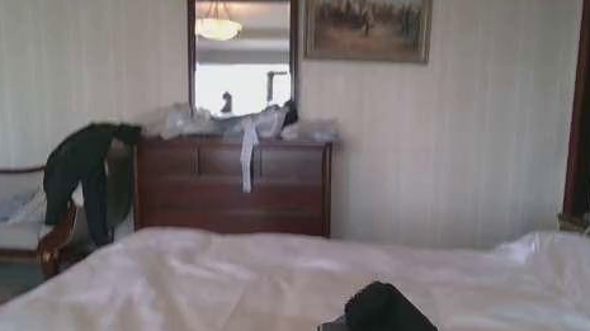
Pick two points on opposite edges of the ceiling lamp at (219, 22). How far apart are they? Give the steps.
Actual size ≈ 20.9 cm
Endpoints: (205, 37), (229, 14)
Size in pixels = √((229 - 205)² + (37 - 14)²) = 33 px
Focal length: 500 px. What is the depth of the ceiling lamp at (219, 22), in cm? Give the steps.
Depth = focal length · actual size / size in pixels = 500 · 20.9 / 33 = 316.7 cm
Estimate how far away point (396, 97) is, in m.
3.260
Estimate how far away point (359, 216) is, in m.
3.387
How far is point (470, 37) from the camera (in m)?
3.190
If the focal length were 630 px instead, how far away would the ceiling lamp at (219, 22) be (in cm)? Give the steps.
Depth = focal length · actual size / size in pixels = 630 · 20.9 / 33 = 399.0 cm
